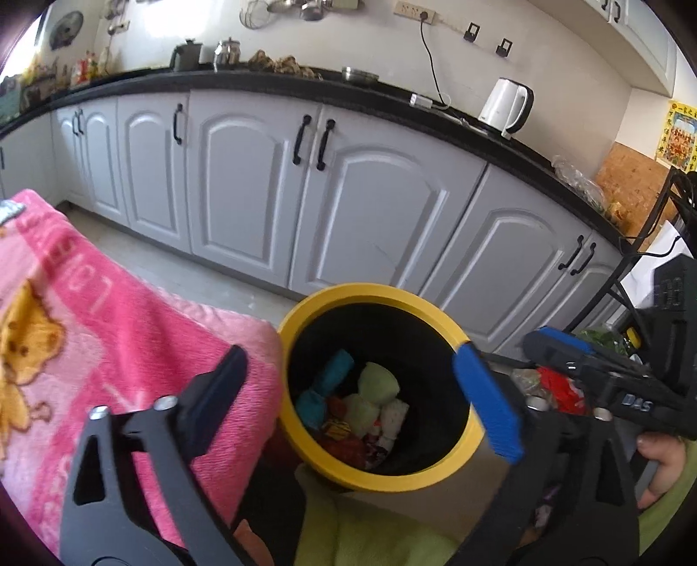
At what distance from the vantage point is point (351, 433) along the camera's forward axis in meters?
0.37

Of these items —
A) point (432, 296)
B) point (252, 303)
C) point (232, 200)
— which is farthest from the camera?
point (252, 303)

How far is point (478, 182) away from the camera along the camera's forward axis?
1.788 feet

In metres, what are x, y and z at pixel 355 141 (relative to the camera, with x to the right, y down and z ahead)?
(0.016, -0.303, 0.548)

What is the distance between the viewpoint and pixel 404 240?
681 mm

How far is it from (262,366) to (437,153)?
542 mm

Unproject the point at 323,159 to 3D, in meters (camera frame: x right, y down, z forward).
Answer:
(-0.059, -0.276, 0.588)

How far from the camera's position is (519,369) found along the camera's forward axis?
0.82m

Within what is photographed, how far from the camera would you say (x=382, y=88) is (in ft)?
2.71

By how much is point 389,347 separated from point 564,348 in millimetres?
320

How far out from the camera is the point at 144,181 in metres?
0.72

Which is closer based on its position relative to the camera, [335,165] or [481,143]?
[481,143]

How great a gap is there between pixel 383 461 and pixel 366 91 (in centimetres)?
70.4

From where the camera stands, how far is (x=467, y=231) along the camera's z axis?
624mm

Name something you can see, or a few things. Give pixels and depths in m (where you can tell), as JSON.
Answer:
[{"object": "round yellow-rimmed black bin", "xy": [434, 478], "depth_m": 0.196}, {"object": "pink fleece blanket", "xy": [109, 331]}]

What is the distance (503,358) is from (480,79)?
44.19 inches

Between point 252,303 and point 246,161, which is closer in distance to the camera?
point 246,161

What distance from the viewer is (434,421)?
0.35 m
